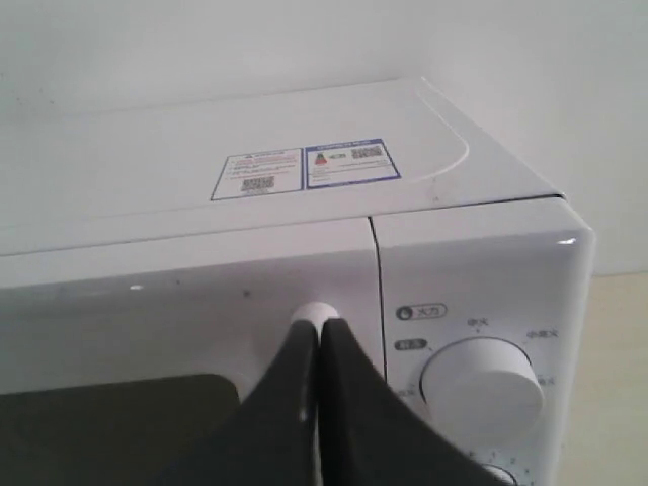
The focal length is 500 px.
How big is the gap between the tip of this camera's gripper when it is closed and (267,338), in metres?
0.085

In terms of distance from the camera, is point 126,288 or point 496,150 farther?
point 496,150

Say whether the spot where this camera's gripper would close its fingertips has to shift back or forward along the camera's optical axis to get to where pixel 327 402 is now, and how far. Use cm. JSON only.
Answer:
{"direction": "back", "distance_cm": 2.7}

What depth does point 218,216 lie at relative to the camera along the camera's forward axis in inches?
8.93

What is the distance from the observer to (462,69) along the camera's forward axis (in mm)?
474

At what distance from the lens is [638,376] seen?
0.448m

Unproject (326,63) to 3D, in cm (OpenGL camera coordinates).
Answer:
(0.4, 14.9, -47.1)

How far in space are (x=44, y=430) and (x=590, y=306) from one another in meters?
0.523

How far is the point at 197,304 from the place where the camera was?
19.4 cm

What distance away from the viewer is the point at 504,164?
0.785ft

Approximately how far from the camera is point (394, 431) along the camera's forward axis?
72mm

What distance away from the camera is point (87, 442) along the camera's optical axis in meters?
0.233

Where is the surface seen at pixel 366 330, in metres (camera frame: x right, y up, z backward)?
(0.017, -0.044, -0.199)

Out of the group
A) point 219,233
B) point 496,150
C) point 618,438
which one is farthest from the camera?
point 618,438

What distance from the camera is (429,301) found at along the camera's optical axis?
193mm

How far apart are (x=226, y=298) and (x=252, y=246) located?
0.074ft

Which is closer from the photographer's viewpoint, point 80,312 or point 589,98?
point 80,312

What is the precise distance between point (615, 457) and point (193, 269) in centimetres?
36.6

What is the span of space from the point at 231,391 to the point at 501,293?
0.120 meters

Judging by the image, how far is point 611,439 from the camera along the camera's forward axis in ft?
1.291

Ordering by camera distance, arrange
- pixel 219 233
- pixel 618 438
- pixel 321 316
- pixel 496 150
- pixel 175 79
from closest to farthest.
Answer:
pixel 321 316, pixel 219 233, pixel 496 150, pixel 618 438, pixel 175 79

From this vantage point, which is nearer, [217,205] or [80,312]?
[80,312]

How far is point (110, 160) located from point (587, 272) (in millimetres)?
281

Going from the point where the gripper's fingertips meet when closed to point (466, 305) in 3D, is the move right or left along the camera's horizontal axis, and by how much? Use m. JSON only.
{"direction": "right", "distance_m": 0.056}

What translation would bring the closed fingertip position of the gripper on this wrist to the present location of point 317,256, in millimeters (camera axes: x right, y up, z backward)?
(-1, 19, -68)

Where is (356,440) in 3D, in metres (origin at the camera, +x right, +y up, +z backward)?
(0.005, -0.030, -0.069)

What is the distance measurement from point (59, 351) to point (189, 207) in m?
0.082
